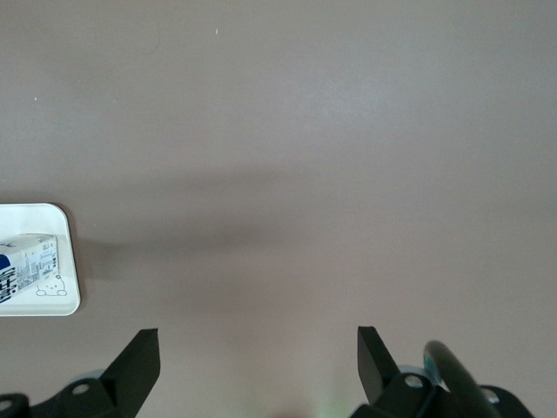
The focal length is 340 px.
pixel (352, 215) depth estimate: 0.590 m
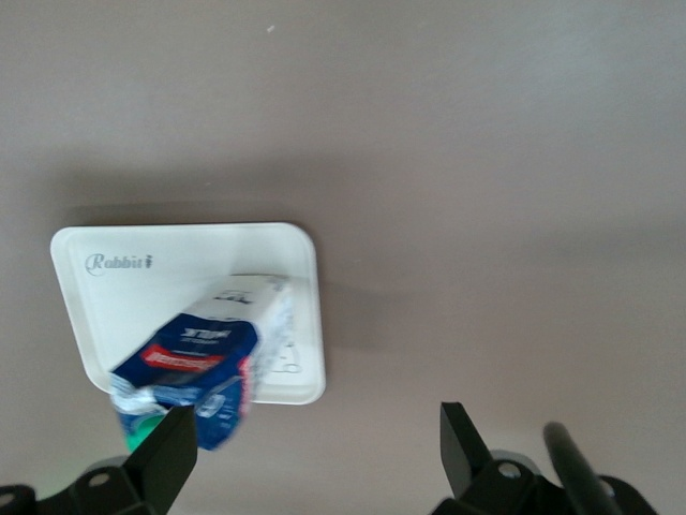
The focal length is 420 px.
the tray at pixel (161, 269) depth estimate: 0.456 m
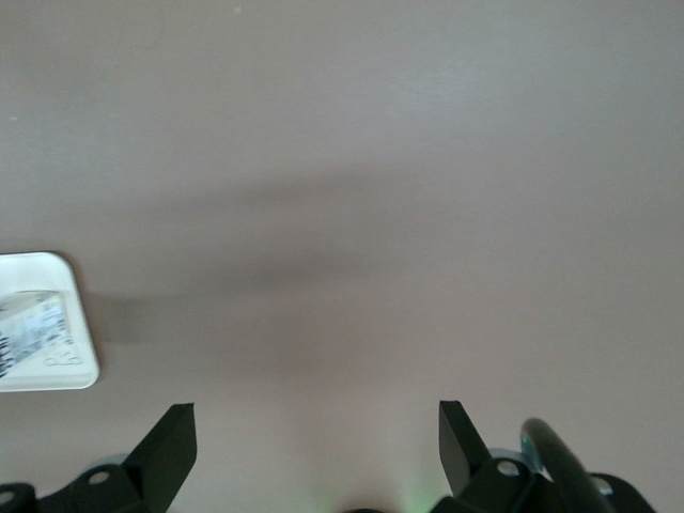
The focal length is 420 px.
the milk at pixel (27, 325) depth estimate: 0.531 m
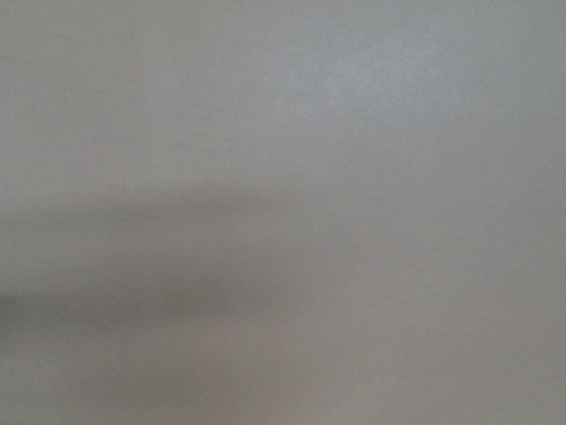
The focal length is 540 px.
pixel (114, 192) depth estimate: 0.589 m
